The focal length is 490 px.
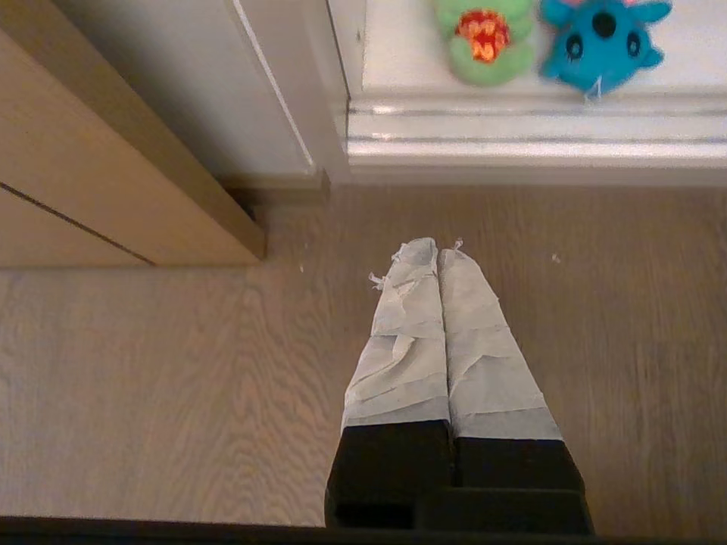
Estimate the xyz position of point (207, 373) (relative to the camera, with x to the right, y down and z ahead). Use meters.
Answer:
(-0.219, 0.143, 0.698)

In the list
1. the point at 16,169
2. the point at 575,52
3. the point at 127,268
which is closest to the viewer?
the point at 16,169

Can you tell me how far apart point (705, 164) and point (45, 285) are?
0.97 m

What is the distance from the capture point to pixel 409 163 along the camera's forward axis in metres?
0.69

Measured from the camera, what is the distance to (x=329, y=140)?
0.62 m

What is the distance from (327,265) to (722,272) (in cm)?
55.7

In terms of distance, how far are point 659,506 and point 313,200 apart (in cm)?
61.6

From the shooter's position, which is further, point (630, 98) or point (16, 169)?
point (630, 98)

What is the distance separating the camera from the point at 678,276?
2.166 ft

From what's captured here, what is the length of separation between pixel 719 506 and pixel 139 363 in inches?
31.15

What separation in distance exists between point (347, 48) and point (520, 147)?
26.3cm

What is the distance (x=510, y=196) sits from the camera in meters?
0.72

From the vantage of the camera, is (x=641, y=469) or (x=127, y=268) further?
(x=127, y=268)

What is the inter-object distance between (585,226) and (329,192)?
0.38m

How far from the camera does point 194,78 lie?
48.1 cm

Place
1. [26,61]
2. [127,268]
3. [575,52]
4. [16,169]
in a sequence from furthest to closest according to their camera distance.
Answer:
[127,268] > [575,52] > [16,169] > [26,61]

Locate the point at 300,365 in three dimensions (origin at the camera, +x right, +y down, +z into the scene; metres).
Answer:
(-0.087, 0.130, 0.686)

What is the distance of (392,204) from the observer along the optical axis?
0.73 metres

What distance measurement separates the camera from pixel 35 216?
51.4 centimetres

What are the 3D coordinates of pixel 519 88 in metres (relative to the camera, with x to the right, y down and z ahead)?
(0.216, -0.255, 0.670)

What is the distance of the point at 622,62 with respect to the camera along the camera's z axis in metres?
0.58

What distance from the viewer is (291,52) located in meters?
0.46
